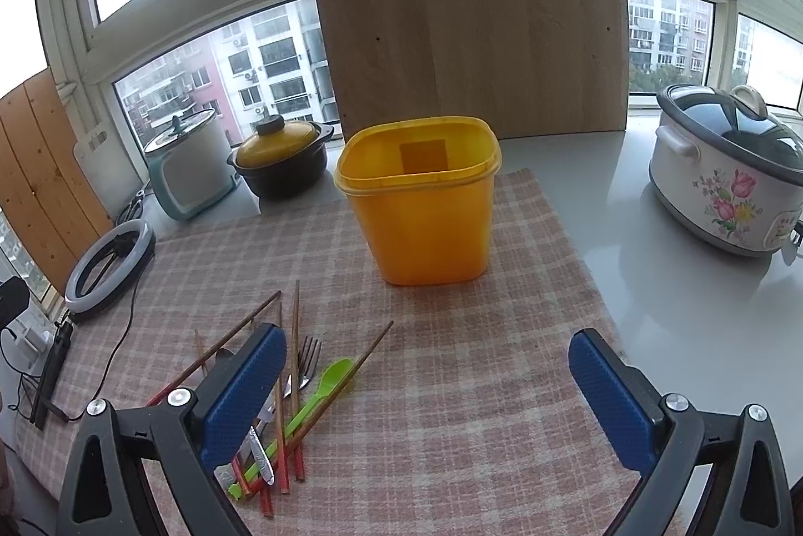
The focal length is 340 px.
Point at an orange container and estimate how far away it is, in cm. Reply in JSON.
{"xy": [417, 182], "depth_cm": 26.1}
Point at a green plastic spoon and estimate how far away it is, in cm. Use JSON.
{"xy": [337, 370], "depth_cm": 28.4}
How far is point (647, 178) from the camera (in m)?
0.461
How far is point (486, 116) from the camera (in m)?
0.575
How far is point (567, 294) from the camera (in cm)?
32.6
